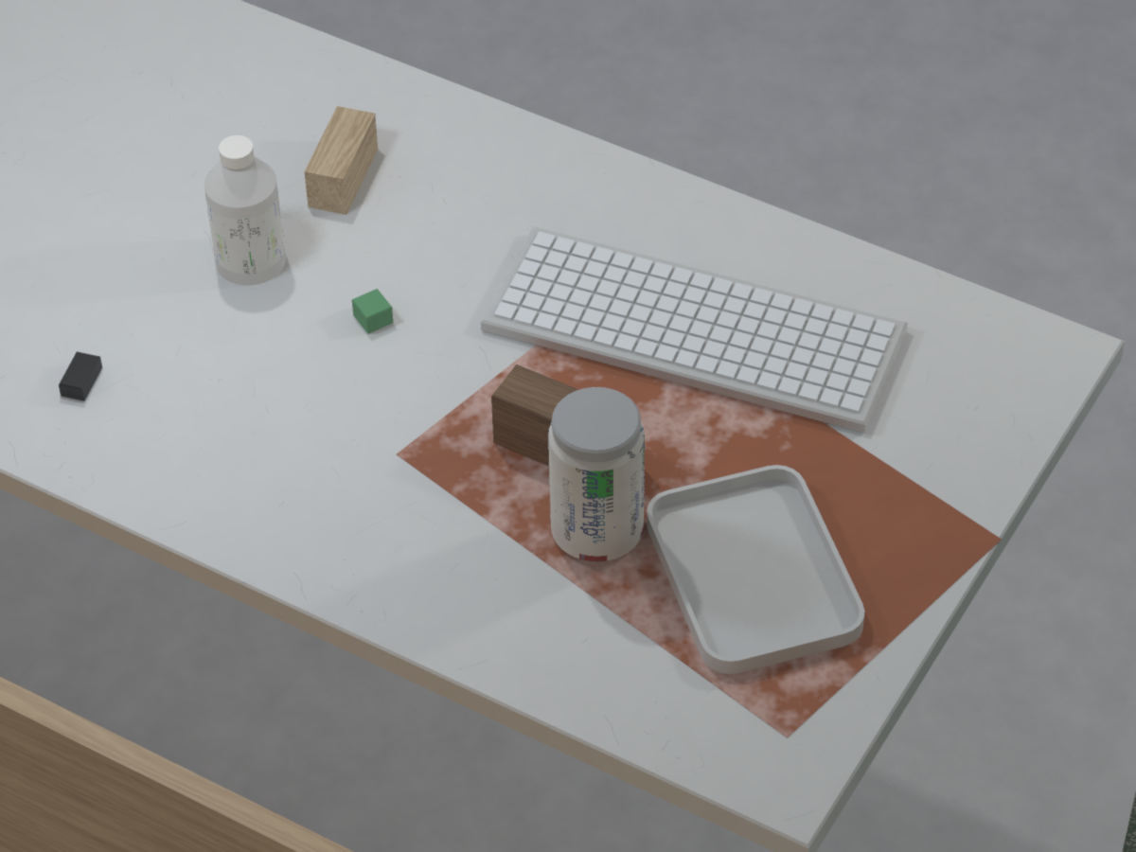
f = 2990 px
Q: How far does the block @ x=80, y=376 lie from the point of view of this shot?
A: 2.63 meters
Q: Need depth of the spot at x=630, y=530 from the camera.
A: 2.48 meters
Q: Along the viewing direction, how far away is the jar @ x=596, y=474?
A: 2.41 meters
Q: The tray @ x=754, y=569 — depth?
A: 2.49 meters
Q: Determine whether the bottle @ x=244, y=215 or the spot at x=699, y=165 is closer to the camera.
A: the bottle @ x=244, y=215
Q: At what distance from the camera does the spot at x=849, y=302 appear?
A: 2.70 meters
